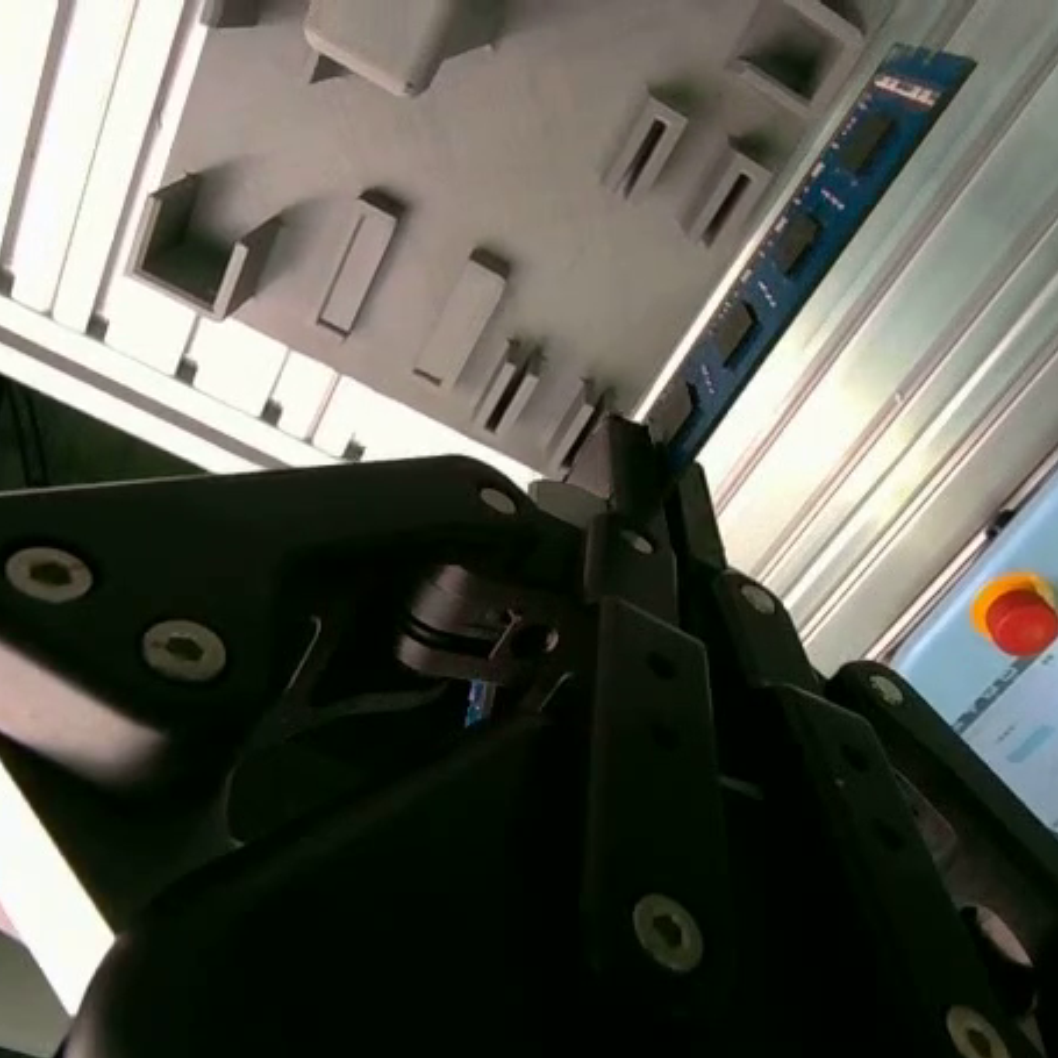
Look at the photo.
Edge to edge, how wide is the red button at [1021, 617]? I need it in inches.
about 1.2 inches
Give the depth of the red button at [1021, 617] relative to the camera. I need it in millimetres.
about 399 millimetres
